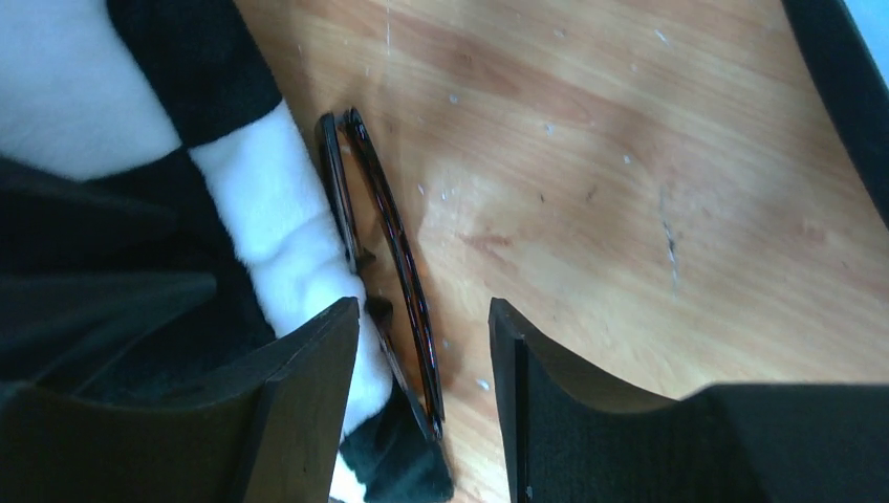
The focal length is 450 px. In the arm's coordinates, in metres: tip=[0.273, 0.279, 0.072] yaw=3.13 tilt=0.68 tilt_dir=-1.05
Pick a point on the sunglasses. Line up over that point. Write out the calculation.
Sunglasses: at (394, 241)
Where the gripper would land: (473, 261)
Error right in the image ~ -0.036 m
Error up in the image ~ 0.007 m
Image right, in the arm's axes = (cos(yaw), sin(yaw)) = (cos(3.13), sin(3.13)) = (-1.000, 0.012)
Image up, in the arm's axes = (-sin(yaw), cos(yaw)) = (-0.012, -1.000)
Move = error right * image right + error up * image up = -0.036 * (-1.000, 0.012) + 0.007 * (-0.012, -1.000) = (0.036, -0.007) m
New position = tip + move = (0.273, 0.279) + (0.036, -0.007) = (0.309, 0.272) m
Length of the move = sqrt(0.036**2 + (-0.007)**2) = 0.037 m
Lined up before moving (within 0.02 m)? 0.037 >= 0.02, so no
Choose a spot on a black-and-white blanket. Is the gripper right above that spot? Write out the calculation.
Black-and-white blanket: at (262, 209)
Where the gripper would land: (473, 261)
Error right in the image ~ -0.072 m
Error up in the image ~ 0.026 m
Image right, in the arm's axes = (cos(yaw), sin(yaw)) = (cos(3.13), sin(3.13)) = (-1.000, 0.012)
Image up, in the arm's axes = (-sin(yaw), cos(yaw)) = (-0.012, -1.000)
Move = error right * image right + error up * image up = -0.072 * (-1.000, 0.012) + 0.026 * (-0.012, -1.000) = (0.072, -0.027) m
New position = tip + move = (0.273, 0.279) + (0.072, -0.027) = (0.345, 0.252) m
Length of the move = sqrt(0.072**2 + (-0.027)**2) = 0.077 m
Lined up (within 0.02 m)? 0.077 >= 0.02, so no
